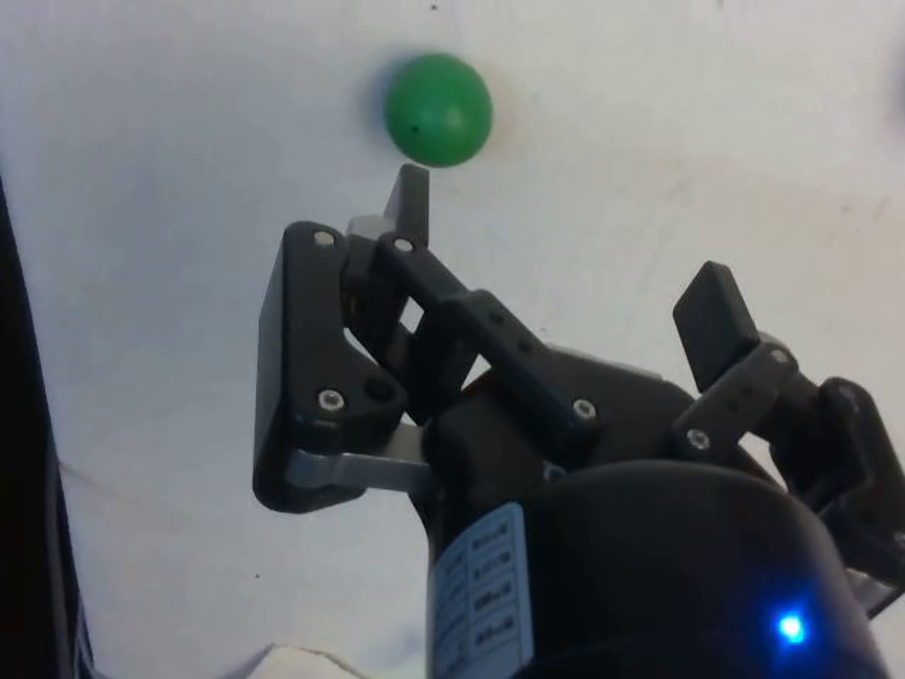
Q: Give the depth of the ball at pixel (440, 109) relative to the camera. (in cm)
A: About 33.2 centimetres from the camera.
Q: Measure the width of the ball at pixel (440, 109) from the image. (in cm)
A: Roughly 4.3 centimetres.
